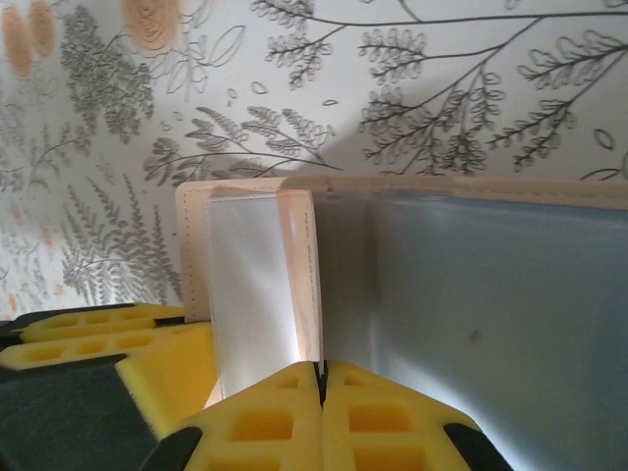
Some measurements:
depth reading for the point at <301, 21> (mm):
113
line length the point at <301, 21> to the point at <157, 203> (mm):
111
the point at <172, 35> distance from lens (mm):
148
spatial distance the point at <128, 40> to the point at <435, 57> (mm):
139
the point at <142, 418> depth from viewpoint (mm):
106
estimated depth of the point at <128, 40> (mm):
166
